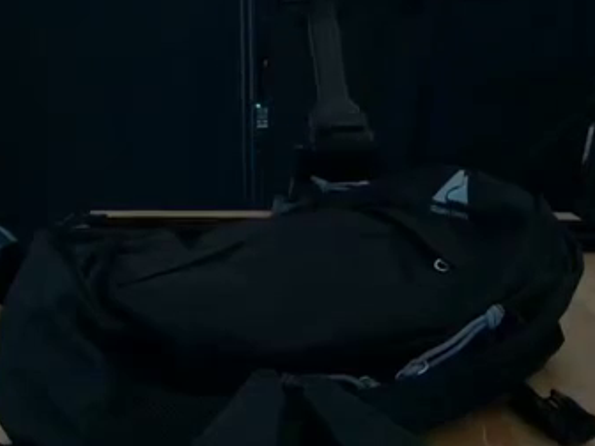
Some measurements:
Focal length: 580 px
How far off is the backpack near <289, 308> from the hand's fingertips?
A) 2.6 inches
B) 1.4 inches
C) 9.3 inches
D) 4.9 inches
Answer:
C
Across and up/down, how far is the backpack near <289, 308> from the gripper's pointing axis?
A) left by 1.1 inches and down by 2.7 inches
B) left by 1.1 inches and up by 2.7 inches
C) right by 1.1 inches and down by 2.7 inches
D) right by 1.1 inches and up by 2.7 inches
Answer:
C
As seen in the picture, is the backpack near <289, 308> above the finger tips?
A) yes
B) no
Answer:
A
